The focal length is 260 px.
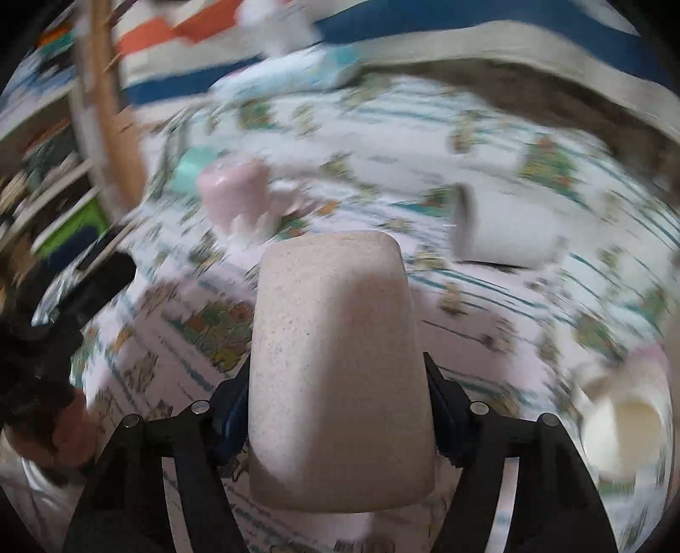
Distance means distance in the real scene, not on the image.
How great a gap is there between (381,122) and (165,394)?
1.115ft

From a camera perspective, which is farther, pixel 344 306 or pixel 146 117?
pixel 146 117

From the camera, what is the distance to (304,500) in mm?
60

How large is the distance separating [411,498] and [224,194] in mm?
270

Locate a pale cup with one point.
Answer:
[625, 425]

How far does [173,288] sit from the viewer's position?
24.3 cm

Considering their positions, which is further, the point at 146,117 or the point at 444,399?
the point at 146,117

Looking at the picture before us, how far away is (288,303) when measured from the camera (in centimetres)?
9.4

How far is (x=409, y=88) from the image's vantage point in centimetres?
27.3

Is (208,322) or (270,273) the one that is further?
(208,322)

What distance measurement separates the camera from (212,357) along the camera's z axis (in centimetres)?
18.6

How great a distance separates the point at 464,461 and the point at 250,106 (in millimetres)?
437

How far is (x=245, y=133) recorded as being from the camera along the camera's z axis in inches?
13.47

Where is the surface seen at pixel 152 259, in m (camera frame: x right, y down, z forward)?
(-0.252, -0.037, 0.284)

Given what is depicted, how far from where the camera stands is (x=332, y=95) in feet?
0.839

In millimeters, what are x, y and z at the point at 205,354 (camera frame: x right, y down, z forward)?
(-110, 55, 188)

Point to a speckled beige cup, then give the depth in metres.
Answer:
(341, 362), 0.080 metres

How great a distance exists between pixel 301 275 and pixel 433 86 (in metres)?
0.351

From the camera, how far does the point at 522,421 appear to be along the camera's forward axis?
64mm
